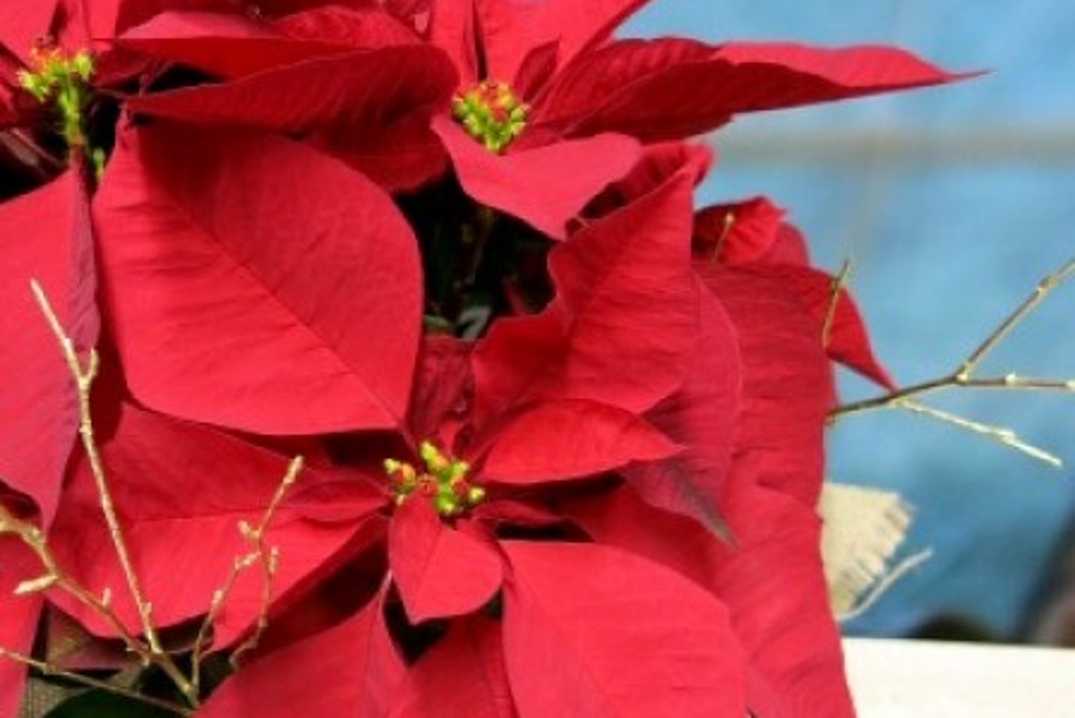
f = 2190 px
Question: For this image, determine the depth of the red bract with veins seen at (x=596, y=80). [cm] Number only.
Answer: 63.4

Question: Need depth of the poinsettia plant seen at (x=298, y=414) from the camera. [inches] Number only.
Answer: 23.0

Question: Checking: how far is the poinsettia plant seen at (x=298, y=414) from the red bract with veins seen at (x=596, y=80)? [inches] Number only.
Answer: 5.4

